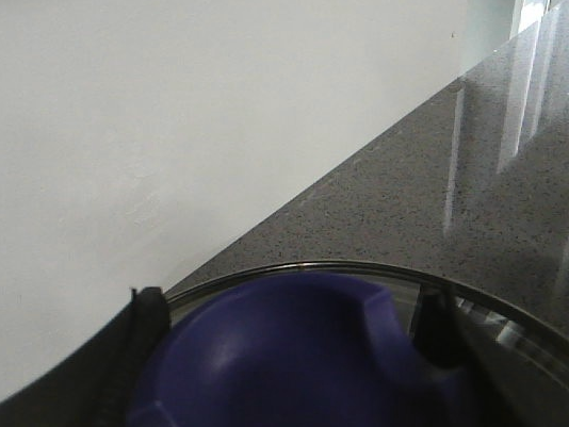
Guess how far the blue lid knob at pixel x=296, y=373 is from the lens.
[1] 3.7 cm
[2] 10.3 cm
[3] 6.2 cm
[2]
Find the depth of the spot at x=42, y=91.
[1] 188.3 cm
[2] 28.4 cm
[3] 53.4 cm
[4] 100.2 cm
[2]
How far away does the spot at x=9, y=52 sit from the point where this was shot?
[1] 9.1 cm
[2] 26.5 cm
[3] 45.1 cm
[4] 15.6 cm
[2]
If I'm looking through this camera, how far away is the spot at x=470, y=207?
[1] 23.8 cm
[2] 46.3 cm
[2]
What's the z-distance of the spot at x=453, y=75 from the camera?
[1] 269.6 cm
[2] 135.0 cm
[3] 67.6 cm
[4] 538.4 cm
[3]
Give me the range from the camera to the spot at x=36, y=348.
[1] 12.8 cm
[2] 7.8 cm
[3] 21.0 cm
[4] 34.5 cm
[4]
